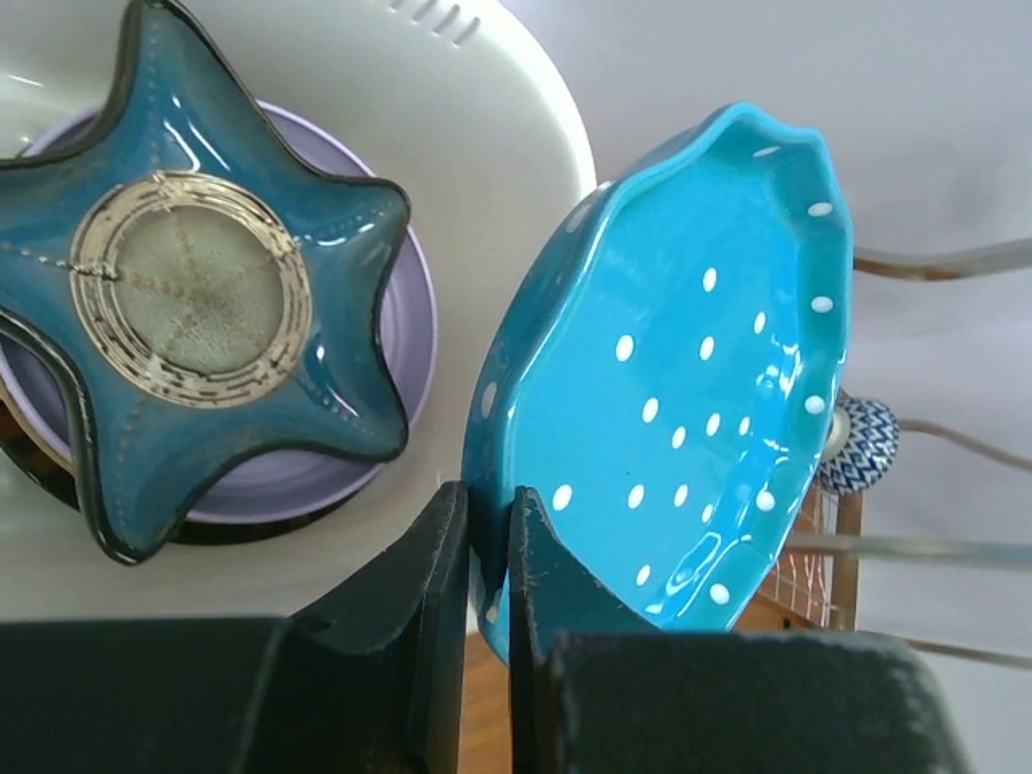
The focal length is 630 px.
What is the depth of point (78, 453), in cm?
21.0
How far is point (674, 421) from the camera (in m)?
0.202
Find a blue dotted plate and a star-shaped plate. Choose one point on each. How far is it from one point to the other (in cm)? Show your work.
Blue dotted plate: at (678, 371), depth ≈ 19.6 cm
Star-shaped plate: at (195, 347), depth ≈ 27.0 cm
Offset across the image ≈ 19.1 cm
Depth offset = 27.0 − 19.6 = 7.4 cm
Distance = √(offset across the image² + depth offset²) = √(19.1² + 7.4²) = 20.5 cm
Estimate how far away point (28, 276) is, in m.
0.217
